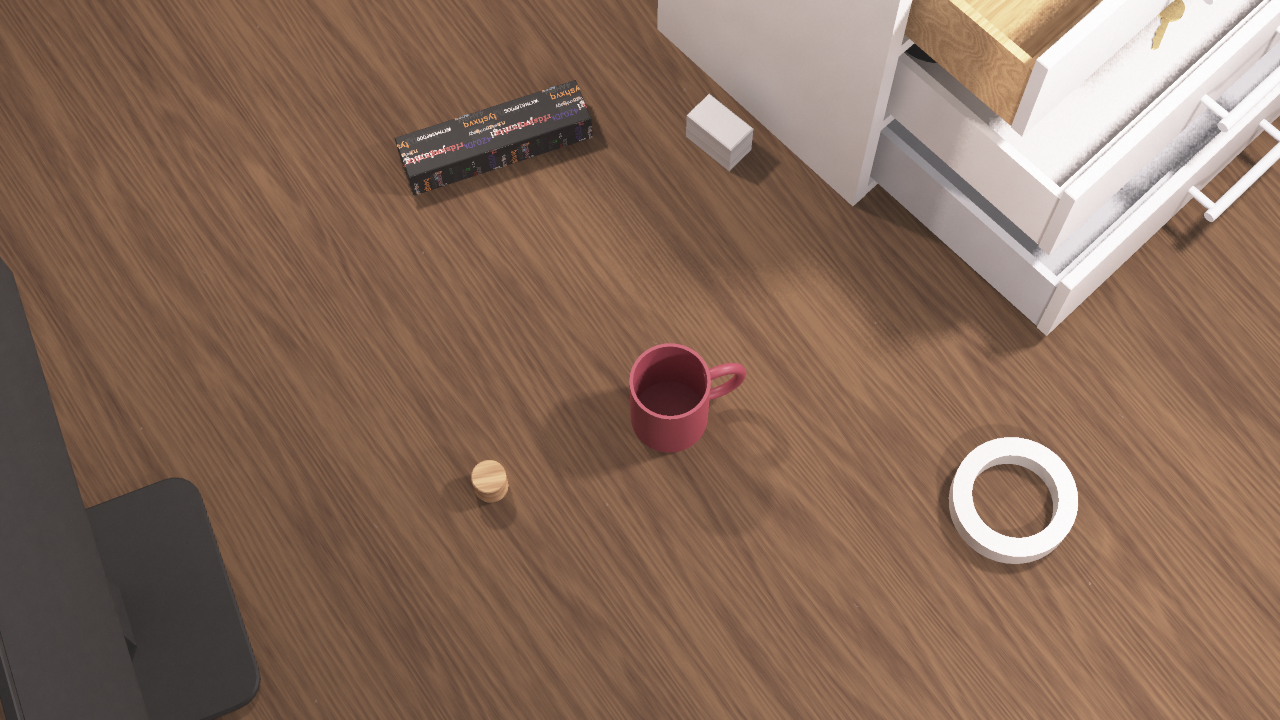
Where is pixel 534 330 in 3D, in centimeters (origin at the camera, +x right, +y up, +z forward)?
(-9.8, 2.7, 167.3)

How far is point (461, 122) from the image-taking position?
1.710 metres

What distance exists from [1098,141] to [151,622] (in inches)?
36.36

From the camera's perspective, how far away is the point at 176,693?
1.540 metres

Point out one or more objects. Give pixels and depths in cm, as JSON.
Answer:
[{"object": "cylinder", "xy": [489, 481], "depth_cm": 158.8}]

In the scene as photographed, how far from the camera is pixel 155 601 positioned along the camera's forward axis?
157.0cm

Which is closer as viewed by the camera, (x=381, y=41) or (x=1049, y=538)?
(x=1049, y=538)

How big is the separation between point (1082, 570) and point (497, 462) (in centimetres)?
52.3

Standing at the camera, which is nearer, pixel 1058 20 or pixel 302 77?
pixel 1058 20

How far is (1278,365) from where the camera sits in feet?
5.431

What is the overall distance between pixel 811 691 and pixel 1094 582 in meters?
0.268

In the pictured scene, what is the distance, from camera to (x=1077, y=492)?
1.586 m

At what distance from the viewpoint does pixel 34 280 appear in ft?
5.560

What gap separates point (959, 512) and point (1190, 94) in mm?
403

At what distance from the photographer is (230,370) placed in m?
1.660

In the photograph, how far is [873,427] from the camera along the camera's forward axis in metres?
1.635

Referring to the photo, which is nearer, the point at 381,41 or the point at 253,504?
the point at 253,504

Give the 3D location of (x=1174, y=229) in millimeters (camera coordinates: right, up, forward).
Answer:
(505, 123, 1707)
